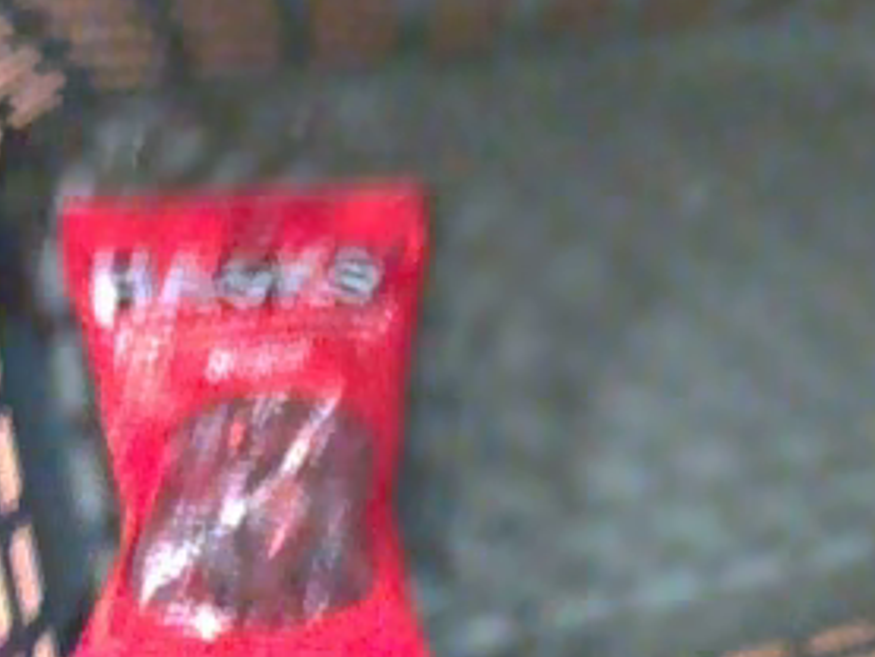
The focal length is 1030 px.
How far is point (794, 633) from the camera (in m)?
0.384
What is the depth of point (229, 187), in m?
0.344
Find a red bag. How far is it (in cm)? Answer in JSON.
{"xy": [241, 292], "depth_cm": 32.3}
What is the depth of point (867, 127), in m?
0.396
